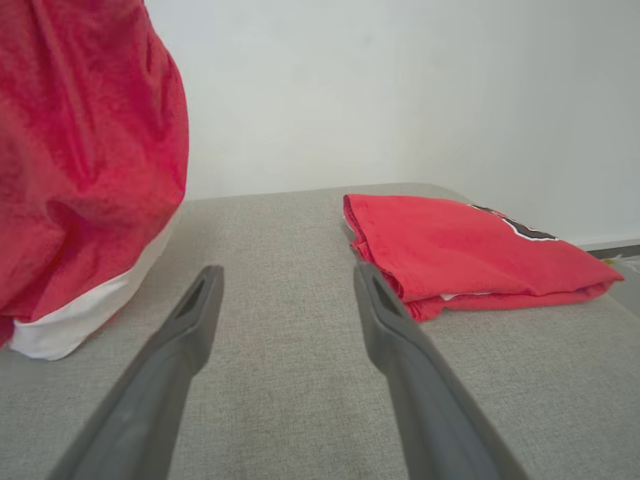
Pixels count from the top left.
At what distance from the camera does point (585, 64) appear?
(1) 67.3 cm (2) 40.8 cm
(1) 67.3 cm
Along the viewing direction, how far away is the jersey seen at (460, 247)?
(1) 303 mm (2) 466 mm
(1) 303 mm
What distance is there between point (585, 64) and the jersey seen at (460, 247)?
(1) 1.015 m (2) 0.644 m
(2) 0.644 m
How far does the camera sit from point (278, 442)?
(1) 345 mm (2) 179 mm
(2) 179 mm
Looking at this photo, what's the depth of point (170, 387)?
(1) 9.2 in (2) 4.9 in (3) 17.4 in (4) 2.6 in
(4) 2.6 in
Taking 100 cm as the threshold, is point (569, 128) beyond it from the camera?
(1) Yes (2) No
(2) No
